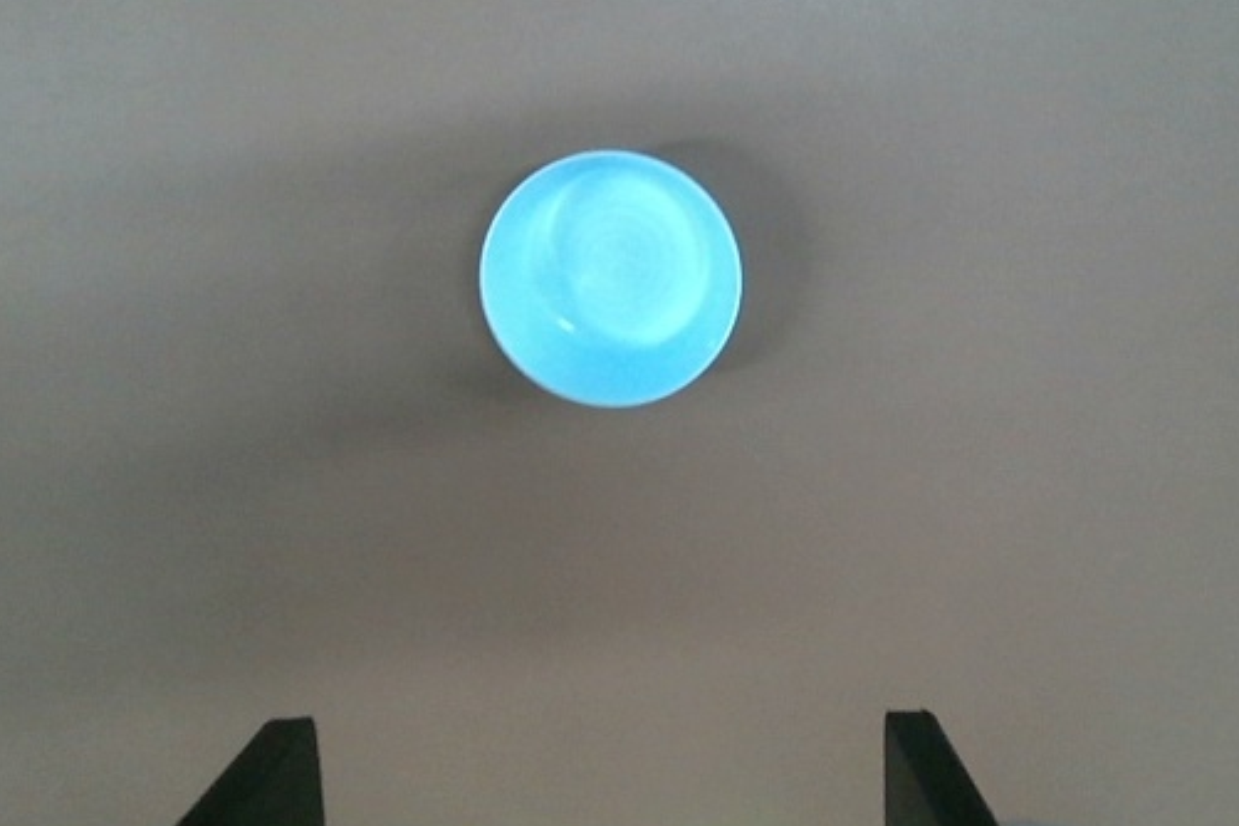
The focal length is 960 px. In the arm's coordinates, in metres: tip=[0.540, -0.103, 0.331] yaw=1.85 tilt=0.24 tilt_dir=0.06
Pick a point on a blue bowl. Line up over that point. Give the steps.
Blue bowl: at (607, 265)
Where the gripper would land: (672, 272)
Offset right in the picture: about -0.034 m
Offset up in the picture: about 0.002 m
Picture right, in the arm's axes = (cos(yaw), sin(yaw)) = (cos(1.85), sin(1.85)) = (-0.276, 0.961)
Picture up, in the arm's axes = (-sin(yaw), cos(yaw)) = (-0.961, -0.276)
Move = offset right * picture right + offset up * picture up = -0.034 * (-0.276, 0.961) + 0.002 * (-0.961, -0.276) = (0.007, -0.033) m
Goal = tip + move = (0.540, -0.103) + (0.007, -0.033) = (0.547, -0.136) m
Length of the move = sqrt(0.007^2 + (-0.033)^2) = 0.034 m
Already lined up (within 0.02 m)? 0.034 >= 0.02, so no
